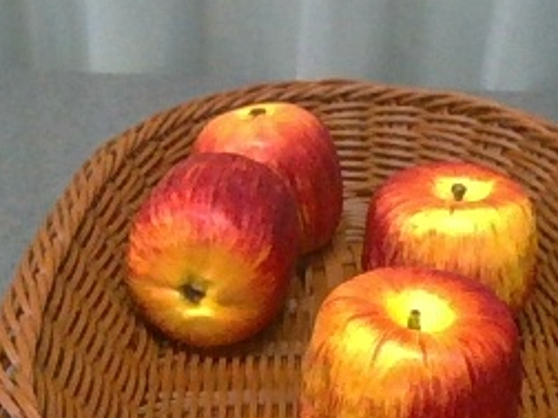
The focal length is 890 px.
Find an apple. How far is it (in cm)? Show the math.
Location: (412, 383)
Opposite edges: (302, 385), (519, 385)
Size in pixels = 519 - 302 = 217 px
Physical size ≈ 6.4 cm
Depth = focal length · physical size / size in pixels = 890 · 6.4 / 217 = 26.2 cm
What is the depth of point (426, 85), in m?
0.703
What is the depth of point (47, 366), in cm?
27.3
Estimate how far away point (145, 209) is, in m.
0.332
